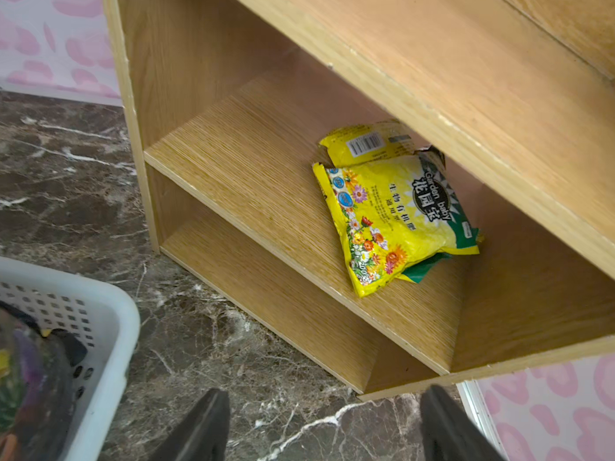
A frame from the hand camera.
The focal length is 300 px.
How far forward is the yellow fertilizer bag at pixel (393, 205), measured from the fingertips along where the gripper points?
0.183m ahead.
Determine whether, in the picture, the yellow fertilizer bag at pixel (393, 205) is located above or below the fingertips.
The yellow fertilizer bag at pixel (393, 205) appears above the fingertips in the picture.
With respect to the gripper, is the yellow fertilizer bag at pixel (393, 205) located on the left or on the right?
Right!
